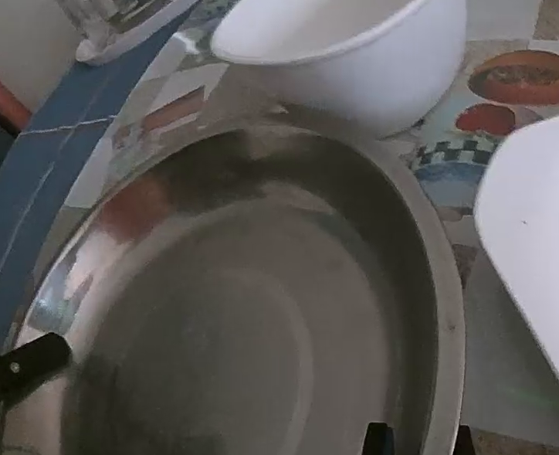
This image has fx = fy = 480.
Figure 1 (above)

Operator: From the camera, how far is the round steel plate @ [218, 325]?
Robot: approx. 19.9cm
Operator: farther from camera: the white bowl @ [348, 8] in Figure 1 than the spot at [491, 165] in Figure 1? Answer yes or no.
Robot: yes
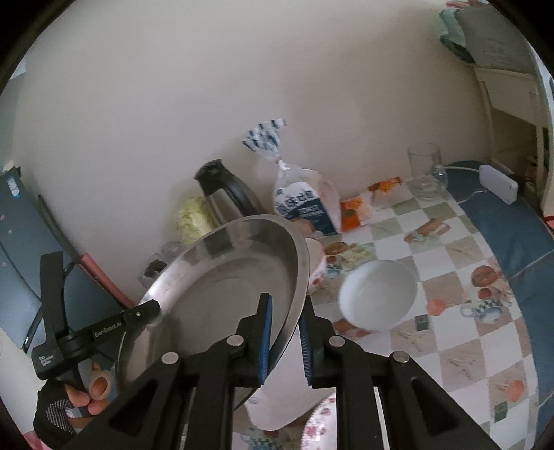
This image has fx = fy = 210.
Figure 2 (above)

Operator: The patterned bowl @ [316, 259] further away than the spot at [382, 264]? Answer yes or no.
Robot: yes
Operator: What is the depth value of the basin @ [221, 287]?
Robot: approx. 19.2cm
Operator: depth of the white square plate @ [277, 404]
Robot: approx. 24.8cm
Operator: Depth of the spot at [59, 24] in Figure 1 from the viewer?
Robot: approx. 94.6cm
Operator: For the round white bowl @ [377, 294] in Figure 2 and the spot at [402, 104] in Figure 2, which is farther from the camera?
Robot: the spot at [402, 104] in Figure 2
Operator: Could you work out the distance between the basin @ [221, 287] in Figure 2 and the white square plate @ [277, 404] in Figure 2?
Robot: approx. 21.0cm
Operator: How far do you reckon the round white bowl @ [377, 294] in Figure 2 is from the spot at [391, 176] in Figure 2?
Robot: approx. 37.3cm
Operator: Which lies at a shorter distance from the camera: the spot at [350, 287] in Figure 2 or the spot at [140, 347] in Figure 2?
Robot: the spot at [140, 347] in Figure 2
